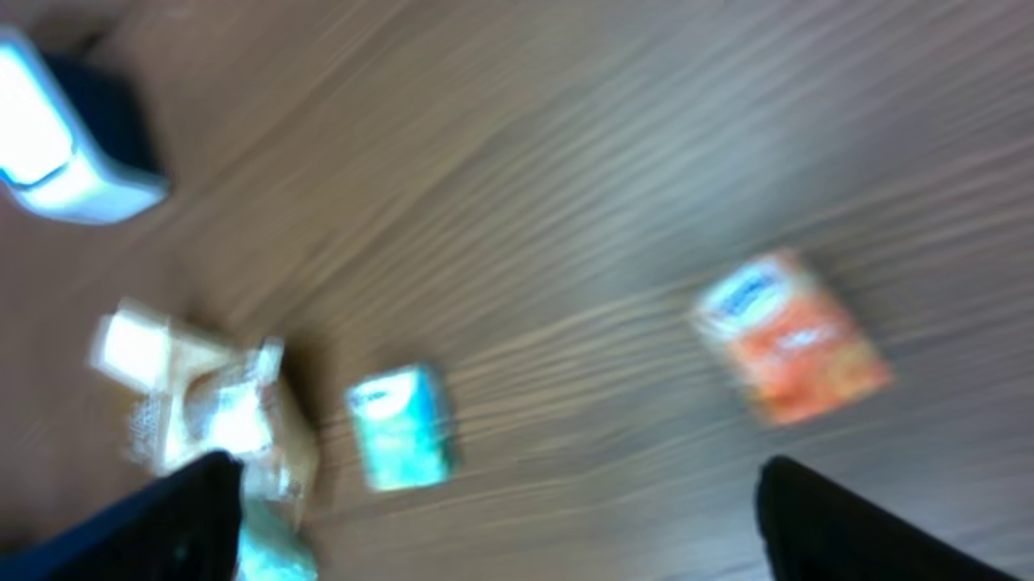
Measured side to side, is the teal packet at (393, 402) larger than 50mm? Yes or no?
Yes
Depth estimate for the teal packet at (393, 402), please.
335mm
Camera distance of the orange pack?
240mm
